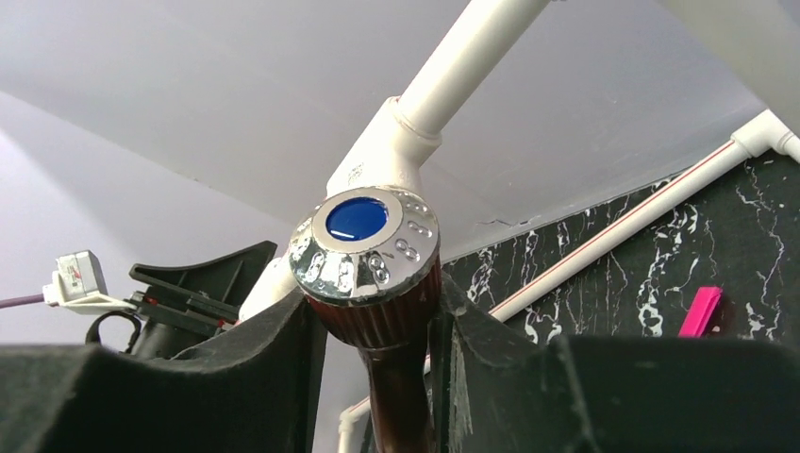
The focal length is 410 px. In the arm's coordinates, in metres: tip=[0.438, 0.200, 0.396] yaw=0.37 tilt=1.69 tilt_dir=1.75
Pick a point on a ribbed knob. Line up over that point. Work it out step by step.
Ribbed knob: at (365, 241)
Where the gripper would land: below the image
Gap right in the image ≈ 0.028 m
Gap up in the image ≈ -0.022 m (measured parallel to the ground, though from here the point appears above the landing spot)
Image right, in the arm's axes = (cos(yaw), sin(yaw)) = (cos(0.37), sin(0.37)) = (0.932, 0.362)
Image up, in the arm's axes = (-sin(yaw), cos(yaw)) = (-0.362, 0.932)
Move = gap right × image right + gap up × image up = 0.028 × (0.932, 0.362) + (-0.022) × (-0.362, 0.932) = (0.034, -0.010) m
New position = tip + move = (0.438, 0.200) + (0.034, -0.010) = (0.472, 0.190) m
Distance to move = √(0.034² + (-0.010)²) = 0.035 m
Lined up before moving (within 0.02 m)? 0.035 ≥ 0.02, so no
